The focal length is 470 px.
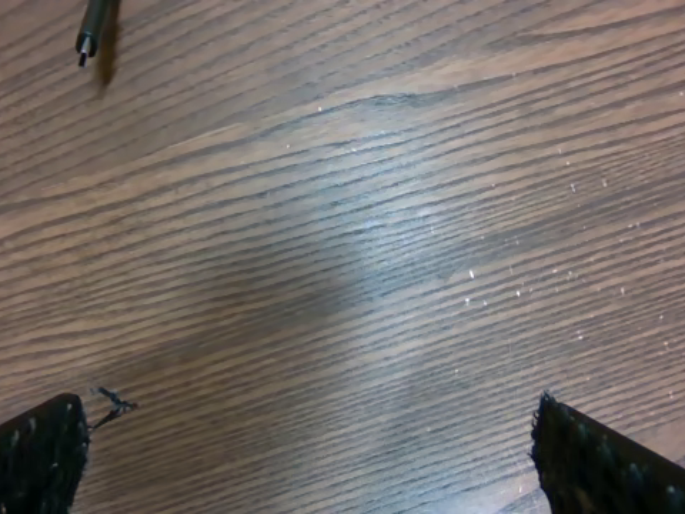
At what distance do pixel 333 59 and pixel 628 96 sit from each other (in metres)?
0.119

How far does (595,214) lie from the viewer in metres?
0.188

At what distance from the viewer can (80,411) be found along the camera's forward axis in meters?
0.091

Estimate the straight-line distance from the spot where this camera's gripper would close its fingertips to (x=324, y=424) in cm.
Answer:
8.7

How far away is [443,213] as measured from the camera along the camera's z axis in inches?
7.24

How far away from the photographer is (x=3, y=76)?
0.176m

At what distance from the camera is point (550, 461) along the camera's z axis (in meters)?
0.091

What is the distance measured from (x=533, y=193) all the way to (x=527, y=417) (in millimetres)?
87

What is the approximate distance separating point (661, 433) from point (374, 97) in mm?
171

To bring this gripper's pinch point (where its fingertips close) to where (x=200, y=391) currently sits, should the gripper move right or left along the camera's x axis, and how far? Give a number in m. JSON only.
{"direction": "left", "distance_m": 0.048}

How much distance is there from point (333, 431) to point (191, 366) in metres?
0.059

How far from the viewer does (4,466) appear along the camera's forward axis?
68mm

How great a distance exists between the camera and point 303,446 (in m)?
0.176

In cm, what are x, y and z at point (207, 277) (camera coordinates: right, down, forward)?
(-5.2, 0.8, 17.7)

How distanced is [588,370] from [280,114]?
156 mm

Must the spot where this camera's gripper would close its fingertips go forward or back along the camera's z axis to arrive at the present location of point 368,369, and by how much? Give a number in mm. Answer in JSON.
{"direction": "forward", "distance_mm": 84}

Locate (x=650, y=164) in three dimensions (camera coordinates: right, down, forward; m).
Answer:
(0.122, -0.037, 0.190)

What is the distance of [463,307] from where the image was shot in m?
0.182

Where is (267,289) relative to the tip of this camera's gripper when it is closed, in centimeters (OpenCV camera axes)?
(-2.3, -2.2, 8.3)

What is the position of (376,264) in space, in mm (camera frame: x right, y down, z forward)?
(13, 3, 181)

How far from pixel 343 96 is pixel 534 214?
0.089 m

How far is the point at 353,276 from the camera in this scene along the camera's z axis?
180 millimetres
